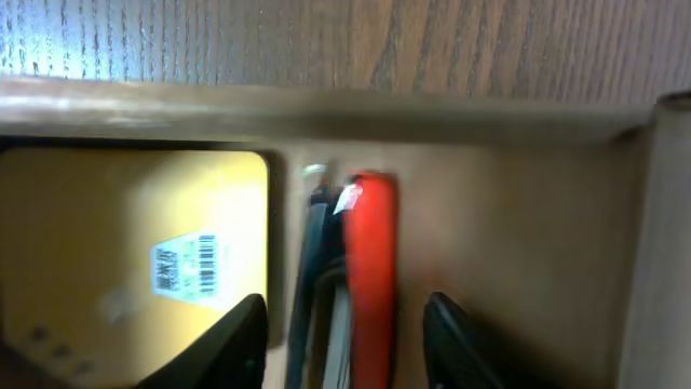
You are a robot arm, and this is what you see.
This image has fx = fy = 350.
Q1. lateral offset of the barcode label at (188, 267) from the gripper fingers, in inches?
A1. 2.0 left

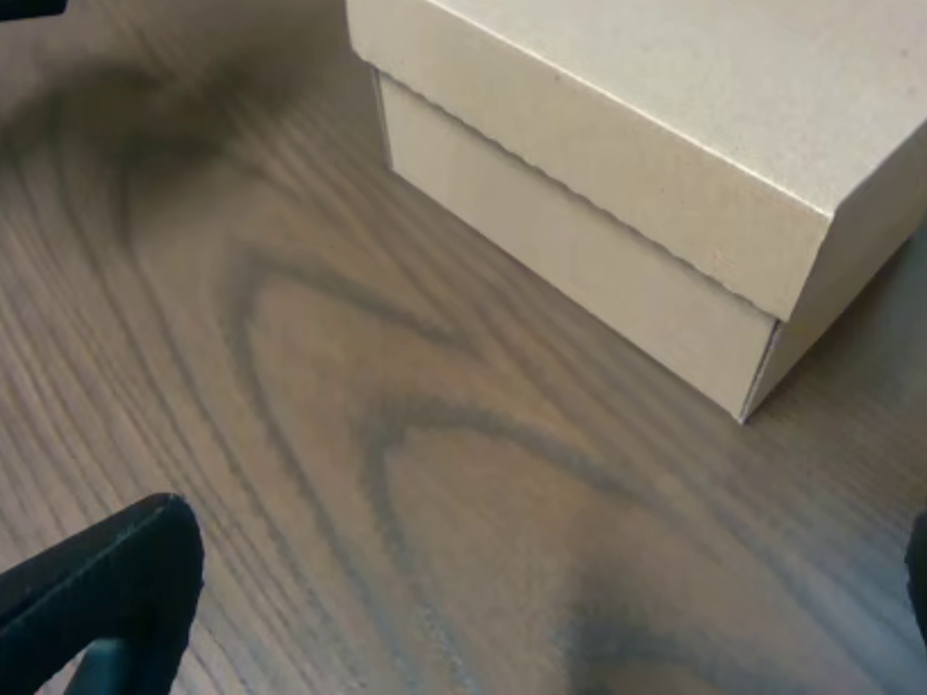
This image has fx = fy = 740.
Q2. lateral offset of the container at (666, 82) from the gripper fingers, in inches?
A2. 1.3 right

